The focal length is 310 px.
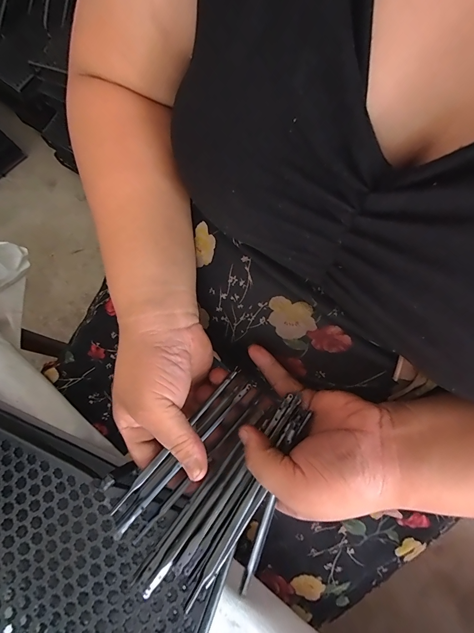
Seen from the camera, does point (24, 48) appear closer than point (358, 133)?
No

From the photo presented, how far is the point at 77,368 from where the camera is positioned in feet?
1.156

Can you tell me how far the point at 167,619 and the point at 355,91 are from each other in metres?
0.315

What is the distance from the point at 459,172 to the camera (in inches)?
4.95

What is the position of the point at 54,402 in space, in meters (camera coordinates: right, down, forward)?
(-0.185, 0.088, 0.318)

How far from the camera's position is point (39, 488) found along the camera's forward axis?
8.92 inches

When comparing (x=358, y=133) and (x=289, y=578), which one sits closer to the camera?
(x=358, y=133)

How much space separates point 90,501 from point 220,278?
7.55 inches

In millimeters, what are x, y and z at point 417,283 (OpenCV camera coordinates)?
(88, -16, 151)

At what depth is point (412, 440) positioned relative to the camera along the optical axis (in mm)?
194

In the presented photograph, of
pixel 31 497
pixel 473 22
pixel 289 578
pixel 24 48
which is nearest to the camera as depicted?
pixel 473 22

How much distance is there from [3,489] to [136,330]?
0.154 m

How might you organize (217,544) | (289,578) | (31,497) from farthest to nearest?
(289,578), (31,497), (217,544)

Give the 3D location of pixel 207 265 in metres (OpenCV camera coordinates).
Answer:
(-0.026, -0.045, 0.272)

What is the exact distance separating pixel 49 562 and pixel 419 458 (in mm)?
255

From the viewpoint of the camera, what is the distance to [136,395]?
0.670 ft

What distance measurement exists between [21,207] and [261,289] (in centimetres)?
103.0

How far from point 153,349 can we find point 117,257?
0.244 ft

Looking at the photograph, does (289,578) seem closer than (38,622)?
No

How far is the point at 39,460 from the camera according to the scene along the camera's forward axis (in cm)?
23.0

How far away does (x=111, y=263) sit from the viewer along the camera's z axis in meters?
0.232

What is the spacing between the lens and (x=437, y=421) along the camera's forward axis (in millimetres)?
200

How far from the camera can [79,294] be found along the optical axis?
0.872 meters
